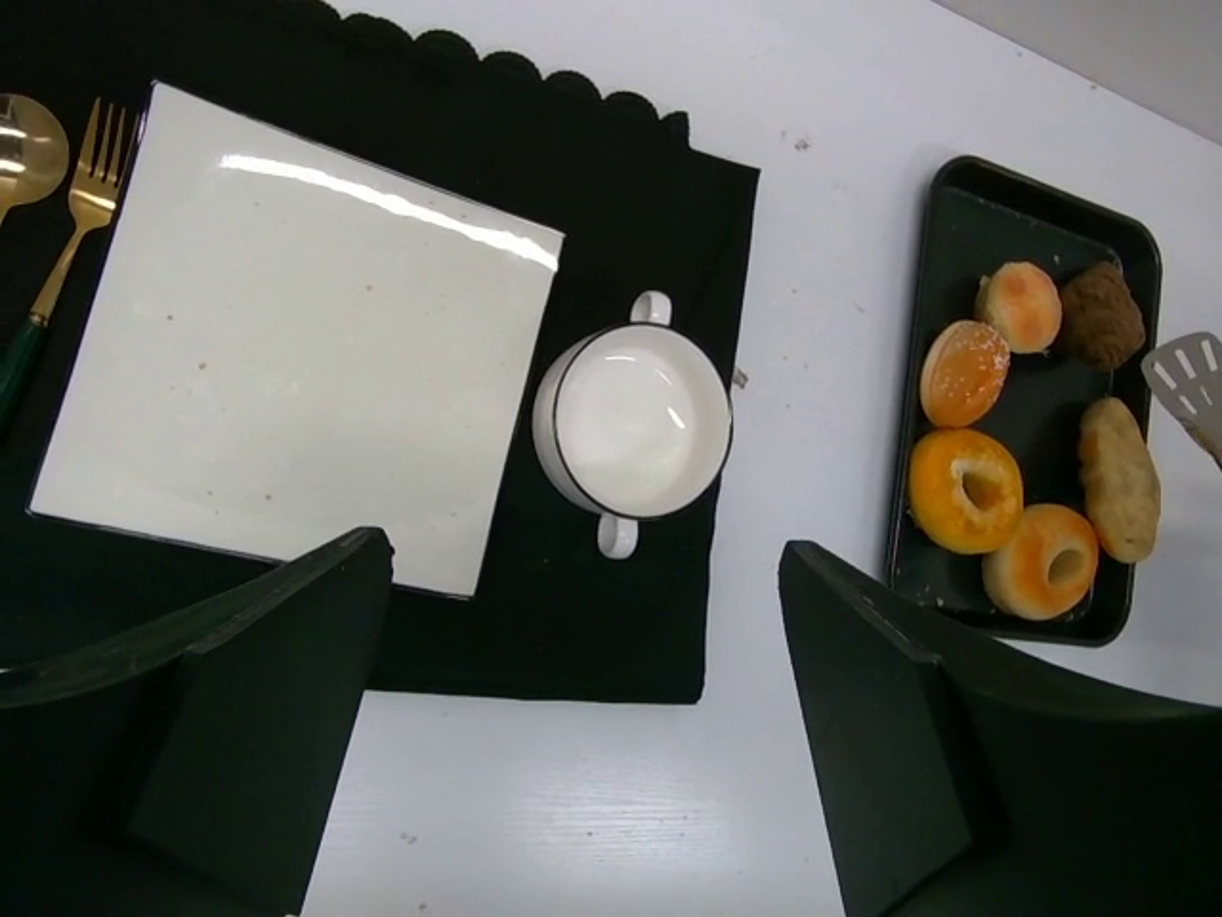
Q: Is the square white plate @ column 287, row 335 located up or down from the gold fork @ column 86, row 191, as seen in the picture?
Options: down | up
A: down
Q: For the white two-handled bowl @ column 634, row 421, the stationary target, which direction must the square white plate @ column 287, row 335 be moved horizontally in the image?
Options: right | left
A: right
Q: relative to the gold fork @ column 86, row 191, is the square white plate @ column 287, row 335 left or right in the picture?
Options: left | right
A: right
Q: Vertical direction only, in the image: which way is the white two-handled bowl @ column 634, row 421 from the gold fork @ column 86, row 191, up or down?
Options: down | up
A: down
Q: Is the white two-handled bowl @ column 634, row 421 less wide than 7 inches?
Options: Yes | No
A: Yes
